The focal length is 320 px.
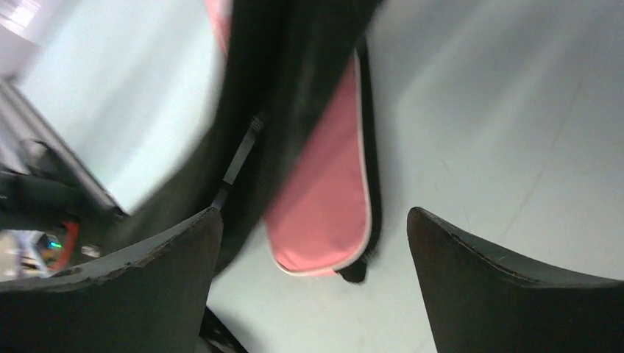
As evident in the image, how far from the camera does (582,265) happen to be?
22.4 centimetres

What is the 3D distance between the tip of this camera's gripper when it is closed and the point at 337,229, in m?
0.109

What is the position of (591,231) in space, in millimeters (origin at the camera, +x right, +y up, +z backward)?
(200, -39, -227)

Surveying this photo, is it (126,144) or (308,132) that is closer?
(308,132)

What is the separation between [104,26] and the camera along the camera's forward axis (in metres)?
0.461

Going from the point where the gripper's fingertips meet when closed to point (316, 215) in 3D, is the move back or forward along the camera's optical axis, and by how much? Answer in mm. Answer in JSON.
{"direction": "forward", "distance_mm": 113}

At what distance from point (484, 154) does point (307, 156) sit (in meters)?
0.147

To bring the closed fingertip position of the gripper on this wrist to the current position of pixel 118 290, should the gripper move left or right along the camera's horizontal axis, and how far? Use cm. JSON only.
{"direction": "left", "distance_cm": 4.4}

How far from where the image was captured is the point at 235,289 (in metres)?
0.309

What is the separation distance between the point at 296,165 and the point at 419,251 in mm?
166

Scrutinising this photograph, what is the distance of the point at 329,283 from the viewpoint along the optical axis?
0.281 metres

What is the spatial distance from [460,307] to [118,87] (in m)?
0.478

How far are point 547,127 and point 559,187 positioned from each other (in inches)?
1.93

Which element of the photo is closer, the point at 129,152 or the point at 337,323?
the point at 337,323

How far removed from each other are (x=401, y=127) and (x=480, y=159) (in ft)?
0.233

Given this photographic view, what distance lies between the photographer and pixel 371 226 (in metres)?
0.247

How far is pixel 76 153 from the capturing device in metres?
0.425

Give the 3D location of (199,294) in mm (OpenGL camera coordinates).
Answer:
(-44, -44, -119)

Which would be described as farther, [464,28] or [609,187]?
[464,28]

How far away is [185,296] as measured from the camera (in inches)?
4.21

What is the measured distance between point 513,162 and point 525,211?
3.9 cm

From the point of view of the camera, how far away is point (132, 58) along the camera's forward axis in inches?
16.78

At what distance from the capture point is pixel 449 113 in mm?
277

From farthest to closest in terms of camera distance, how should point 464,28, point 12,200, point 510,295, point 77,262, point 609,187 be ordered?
point 77,262, point 12,200, point 464,28, point 609,187, point 510,295

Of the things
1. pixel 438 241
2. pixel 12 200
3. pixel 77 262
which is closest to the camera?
pixel 438 241

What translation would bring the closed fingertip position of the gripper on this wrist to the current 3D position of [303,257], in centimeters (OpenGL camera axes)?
(-0.8, -4.8, -11.0)

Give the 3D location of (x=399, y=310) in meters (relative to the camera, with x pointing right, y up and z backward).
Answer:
(0.069, -0.109, -0.257)
